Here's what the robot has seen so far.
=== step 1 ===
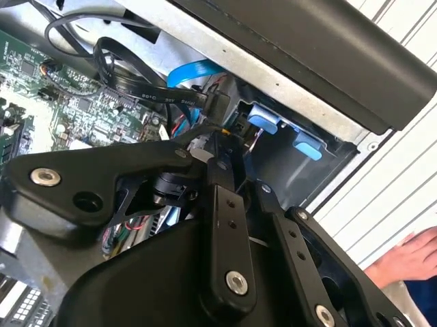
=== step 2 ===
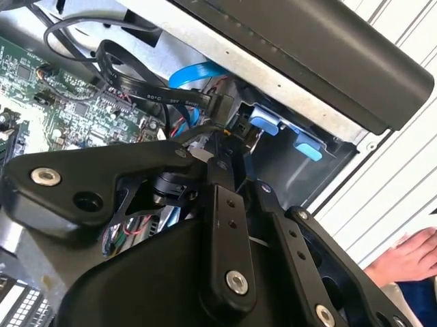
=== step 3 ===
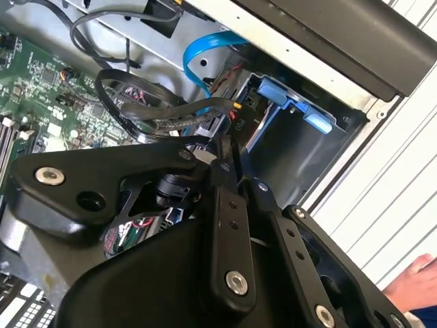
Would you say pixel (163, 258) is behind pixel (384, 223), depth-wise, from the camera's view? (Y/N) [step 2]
N

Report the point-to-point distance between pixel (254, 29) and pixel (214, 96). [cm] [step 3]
7.1 centimeters

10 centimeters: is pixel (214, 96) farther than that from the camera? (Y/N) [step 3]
Y

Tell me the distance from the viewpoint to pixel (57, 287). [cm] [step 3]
6.2 centimeters

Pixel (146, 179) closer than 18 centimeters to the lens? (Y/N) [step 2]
Y

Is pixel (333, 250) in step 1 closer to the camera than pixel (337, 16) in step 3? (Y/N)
Y

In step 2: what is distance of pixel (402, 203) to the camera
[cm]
37.8 centimeters

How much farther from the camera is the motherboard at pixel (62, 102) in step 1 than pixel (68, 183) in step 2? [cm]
21.2 centimeters

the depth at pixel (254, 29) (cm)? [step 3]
12.8 centimeters

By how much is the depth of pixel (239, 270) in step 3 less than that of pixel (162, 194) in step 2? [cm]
3.9 centimeters

